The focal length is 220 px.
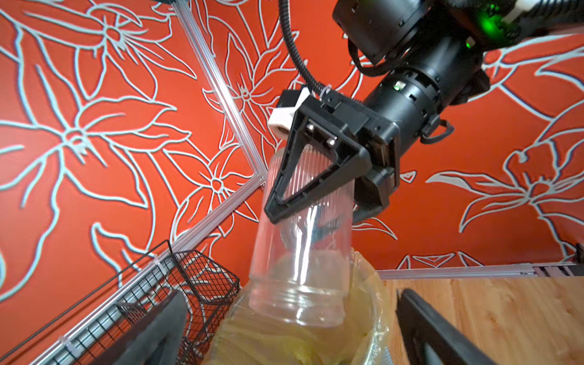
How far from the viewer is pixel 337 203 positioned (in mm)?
186

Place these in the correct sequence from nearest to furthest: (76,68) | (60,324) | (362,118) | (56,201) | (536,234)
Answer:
1. (362,118)
2. (60,324)
3. (56,201)
4. (76,68)
5. (536,234)

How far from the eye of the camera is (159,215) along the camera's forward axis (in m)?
0.47

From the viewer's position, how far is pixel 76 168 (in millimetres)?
367

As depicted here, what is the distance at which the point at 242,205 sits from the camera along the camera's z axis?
68.6cm

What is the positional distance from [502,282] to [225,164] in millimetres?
757

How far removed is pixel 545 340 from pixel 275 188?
0.58m

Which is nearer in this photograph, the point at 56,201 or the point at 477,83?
the point at 477,83

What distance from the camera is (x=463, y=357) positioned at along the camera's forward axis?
0.06 metres

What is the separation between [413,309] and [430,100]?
0.15 meters

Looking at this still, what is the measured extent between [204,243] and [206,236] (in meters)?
0.02

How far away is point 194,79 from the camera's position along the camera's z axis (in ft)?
2.05

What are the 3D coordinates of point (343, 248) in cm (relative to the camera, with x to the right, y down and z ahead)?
(4.3, 5.2, 18.2)

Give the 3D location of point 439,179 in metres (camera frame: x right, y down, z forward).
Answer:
(0.386, -0.007, 0.572)

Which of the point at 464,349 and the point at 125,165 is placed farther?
the point at 125,165

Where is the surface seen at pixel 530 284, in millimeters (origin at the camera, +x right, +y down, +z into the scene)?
(519, 209, 482)

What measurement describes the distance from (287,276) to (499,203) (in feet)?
2.10

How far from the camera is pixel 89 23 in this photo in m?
0.42

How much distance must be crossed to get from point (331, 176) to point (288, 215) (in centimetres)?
4.6

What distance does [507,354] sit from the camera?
1.332 ft

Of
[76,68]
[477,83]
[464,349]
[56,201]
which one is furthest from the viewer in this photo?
[76,68]

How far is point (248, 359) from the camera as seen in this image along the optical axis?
36.7cm

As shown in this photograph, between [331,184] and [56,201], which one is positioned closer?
[331,184]
